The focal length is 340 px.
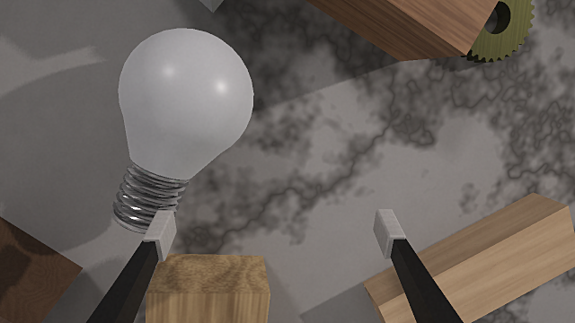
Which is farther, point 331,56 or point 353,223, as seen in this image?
point 353,223

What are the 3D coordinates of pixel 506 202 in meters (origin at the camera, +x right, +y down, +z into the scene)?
(0.133, 0.025, 0.208)

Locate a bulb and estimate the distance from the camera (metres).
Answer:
(176, 117), 0.116 metres

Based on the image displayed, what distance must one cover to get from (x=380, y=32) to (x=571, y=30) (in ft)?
0.40

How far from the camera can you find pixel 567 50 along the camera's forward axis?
0.19 m

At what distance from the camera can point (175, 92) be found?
114 millimetres

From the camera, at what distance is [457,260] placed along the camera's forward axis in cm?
18.7

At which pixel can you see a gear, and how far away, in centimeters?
[503, 32], 17.3 centimeters

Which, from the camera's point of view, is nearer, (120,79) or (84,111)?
(120,79)

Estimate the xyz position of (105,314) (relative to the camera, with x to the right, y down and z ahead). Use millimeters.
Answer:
(-45, 38, 84)

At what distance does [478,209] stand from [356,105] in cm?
10.2

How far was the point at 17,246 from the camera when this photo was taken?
6.16 inches

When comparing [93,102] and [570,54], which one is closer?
[93,102]

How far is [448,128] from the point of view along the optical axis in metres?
0.19

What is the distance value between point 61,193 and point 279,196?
106mm

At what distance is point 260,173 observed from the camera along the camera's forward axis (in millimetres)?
179

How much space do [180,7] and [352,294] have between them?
0.592 feet

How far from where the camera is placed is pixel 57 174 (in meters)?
0.16

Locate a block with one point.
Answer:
(208, 290)

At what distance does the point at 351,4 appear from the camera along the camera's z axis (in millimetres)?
139
